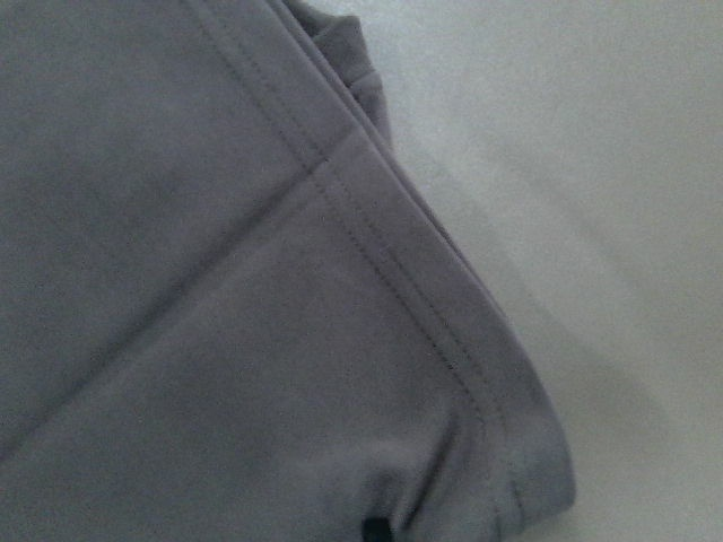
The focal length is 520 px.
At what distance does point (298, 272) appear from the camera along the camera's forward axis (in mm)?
154

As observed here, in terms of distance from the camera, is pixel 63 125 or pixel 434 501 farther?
pixel 63 125

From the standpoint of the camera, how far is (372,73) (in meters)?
0.159

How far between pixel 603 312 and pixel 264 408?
10.2 centimetres

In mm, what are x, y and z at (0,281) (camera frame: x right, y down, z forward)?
(-113, 4, 163)

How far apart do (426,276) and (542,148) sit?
0.052m

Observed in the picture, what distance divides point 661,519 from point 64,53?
0.743ft

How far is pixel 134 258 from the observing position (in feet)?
0.521

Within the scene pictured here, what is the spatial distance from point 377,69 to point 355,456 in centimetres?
11.5

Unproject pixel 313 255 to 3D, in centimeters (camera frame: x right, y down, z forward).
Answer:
(-1.5, -0.4, 15.4)

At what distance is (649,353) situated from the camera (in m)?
0.148

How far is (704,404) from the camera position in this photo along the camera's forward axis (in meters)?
0.146

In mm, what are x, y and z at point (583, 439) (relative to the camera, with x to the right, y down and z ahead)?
(63, 48, 148)

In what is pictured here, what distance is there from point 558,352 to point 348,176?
0.079 m

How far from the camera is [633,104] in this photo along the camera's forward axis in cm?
15.3

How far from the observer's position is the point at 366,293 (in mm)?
153

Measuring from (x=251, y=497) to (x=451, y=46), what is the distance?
0.476 feet

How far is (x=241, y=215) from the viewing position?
0.156m

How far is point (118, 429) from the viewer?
0.507 feet
